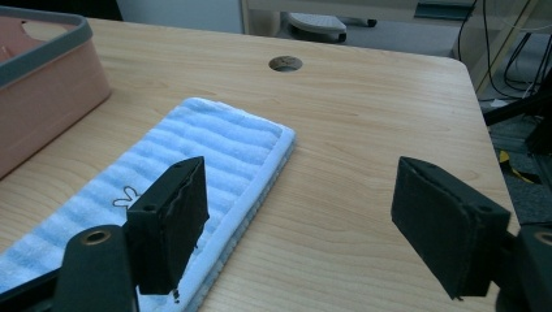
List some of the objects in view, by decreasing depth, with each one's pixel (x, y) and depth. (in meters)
1. black cable: [516, 53], 1.227 m
2. pink plastic basket: [47, 87], 0.276 m
3. blue striped towel: [244, 154], 0.252 m

